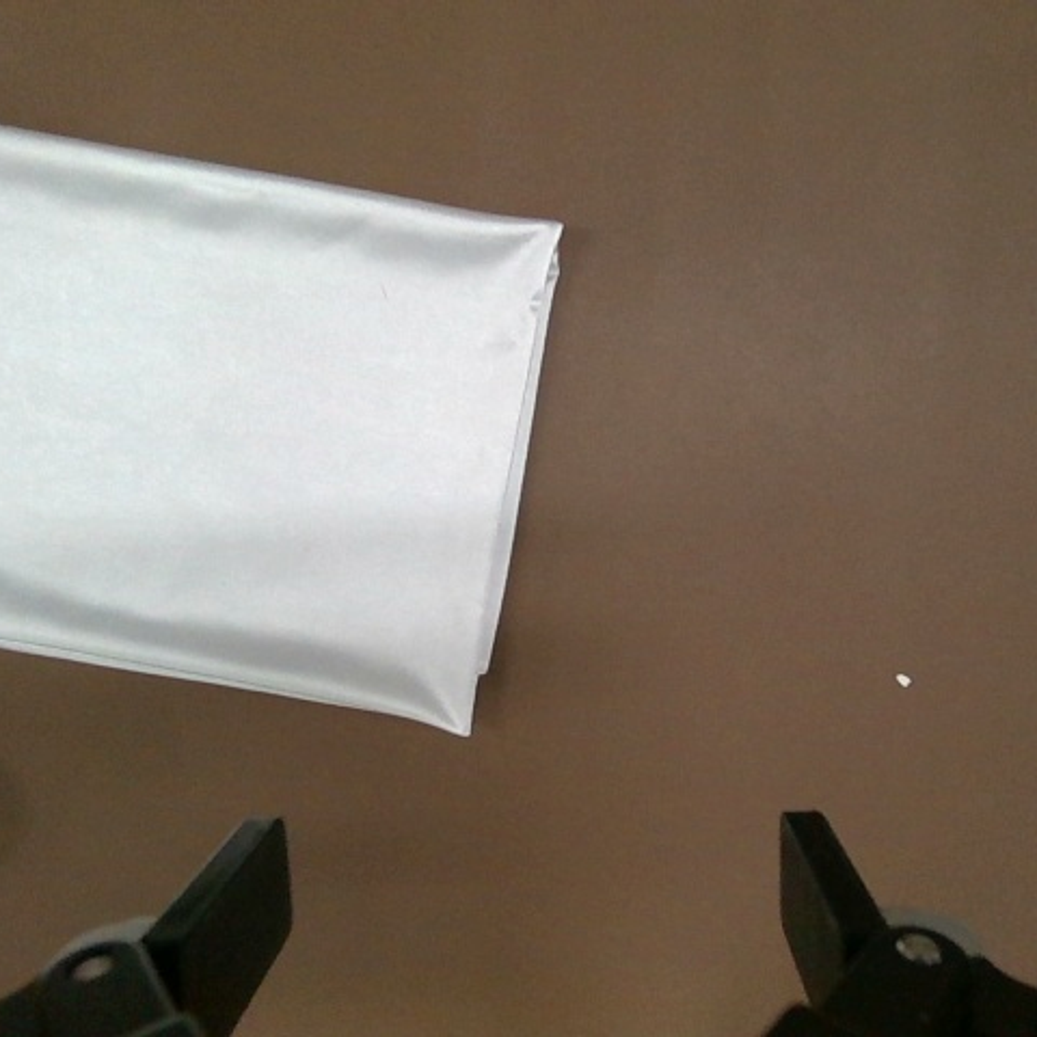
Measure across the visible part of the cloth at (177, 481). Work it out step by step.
Real span ≈ 34.7 cm
Edge pixels: (144, 670), (232, 170)
Apparent span = sqrt((232 - 144)^2 + (670 - 170)^2) = 508 px
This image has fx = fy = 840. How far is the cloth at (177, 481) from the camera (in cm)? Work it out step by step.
Distance = focal length * real span / apparent span = 840 * 34.7 / 508 = 57.4 cm
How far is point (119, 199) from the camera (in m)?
0.55
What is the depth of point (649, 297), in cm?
56.2
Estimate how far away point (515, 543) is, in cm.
57.9
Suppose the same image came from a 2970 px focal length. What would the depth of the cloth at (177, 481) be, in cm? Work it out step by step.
Distance = focal length * real span / apparent span = 2970 * 34.7 / 508 = 202.9 cm
